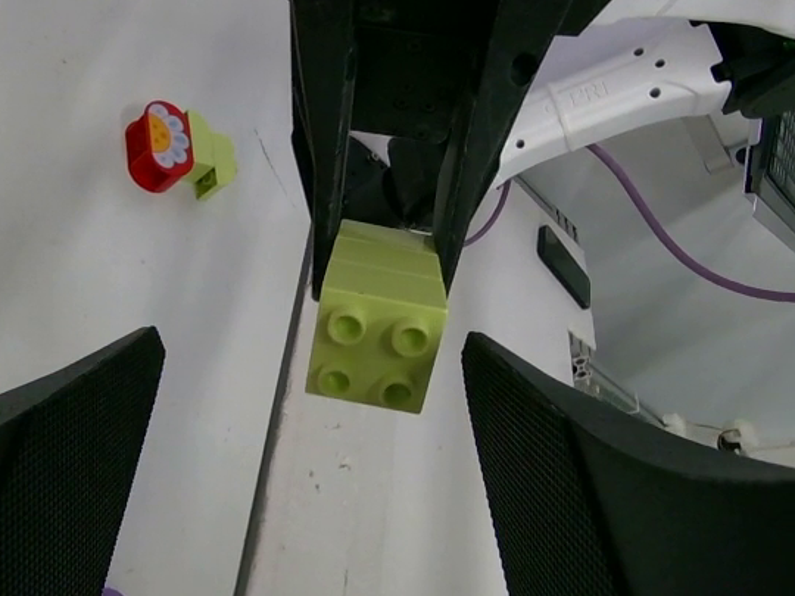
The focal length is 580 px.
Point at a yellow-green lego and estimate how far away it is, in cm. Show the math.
Position in the image: (384, 309)
Edge pixels: (320, 304), (441, 328)
Span in pixels = √((441 - 320)² + (328 - 304)²) = 123 px
True span ≈ 3.0 cm
Distance from the camera = focal length × true span / span in pixels = 580 × 3.0 / 123 = 14.1 cm
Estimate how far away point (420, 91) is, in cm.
20.6
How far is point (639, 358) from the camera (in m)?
1.46
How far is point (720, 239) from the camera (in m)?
1.12
